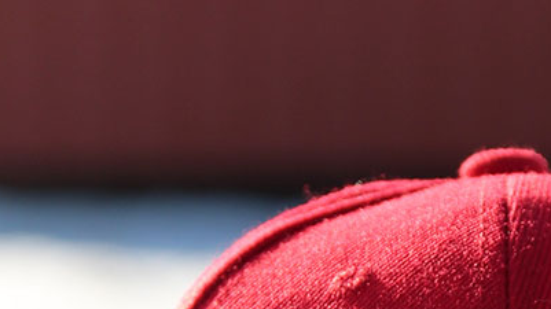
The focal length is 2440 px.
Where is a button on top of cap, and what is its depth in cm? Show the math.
Position in the image: (502, 162)
Opposite edges: (460, 165), (543, 158)
Apparent span = sqrt((543 - 460)^2 + (165 - 158)^2) = 83 px
Actual span ≈ 1.9 cm
Distance from the camera = focal length * actual span / apparent span = 2440 * 1.9 / 83 = 55.9 cm
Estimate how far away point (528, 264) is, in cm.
49.8
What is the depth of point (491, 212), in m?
0.511
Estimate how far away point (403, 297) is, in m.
0.497
